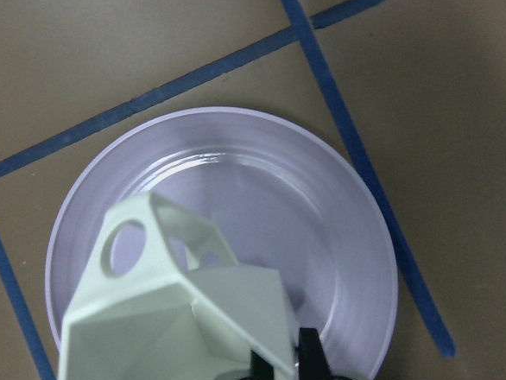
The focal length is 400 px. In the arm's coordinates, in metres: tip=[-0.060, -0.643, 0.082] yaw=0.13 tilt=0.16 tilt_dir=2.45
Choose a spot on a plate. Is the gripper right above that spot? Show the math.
Plate: at (293, 210)
Where the gripper would land: (287, 348)
Gap right in the image ≈ 0.001 m
Gap up in the image ≈ 0.055 m
Image right, in the arm's axes = (cos(yaw), sin(yaw)) = (cos(0.13), sin(0.13)) = (0.992, 0.130)
Image up, in the arm's axes = (-sin(yaw), cos(yaw)) = (-0.130, 0.992)
Move = gap right × image right + gap up × image up = 0.001 × (0.992, 0.130) + 0.055 × (-0.130, 0.992) = (-0.006, 0.055) m
Goal = tip + move = (-0.060, -0.643) + (-0.006, 0.055) = (-0.066, -0.588) m
Distance to move = √((-0.006)² + 0.055²) = 0.055 m
Lined up (within 0.02 m)? 0.055 ≥ 0.02, so no
